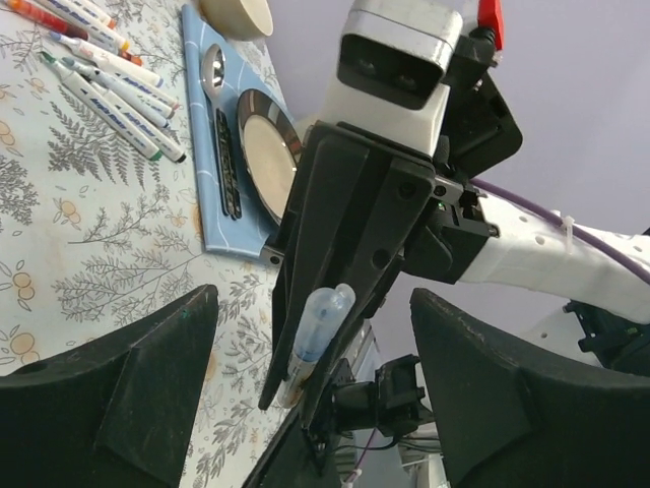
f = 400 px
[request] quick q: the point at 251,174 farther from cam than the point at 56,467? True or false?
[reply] True
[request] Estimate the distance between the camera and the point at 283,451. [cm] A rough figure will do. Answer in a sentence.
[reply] Along the camera's viewing axis, the point at 283,451 is 43 centimetres out.
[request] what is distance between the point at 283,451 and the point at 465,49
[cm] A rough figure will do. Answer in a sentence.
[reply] The segment joining the point at 283,451 and the point at 465,49 has a length of 42 centimetres.
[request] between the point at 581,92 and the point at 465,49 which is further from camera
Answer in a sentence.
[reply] From the camera's viewpoint, the farther of the point at 581,92 and the point at 465,49 is the point at 581,92.
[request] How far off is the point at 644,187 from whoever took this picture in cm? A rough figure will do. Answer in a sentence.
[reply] The point at 644,187 has a depth from the camera of 64 centimetres.
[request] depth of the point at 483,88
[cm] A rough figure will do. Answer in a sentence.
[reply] The range from the camera to the point at 483,88 is 22 centimetres.
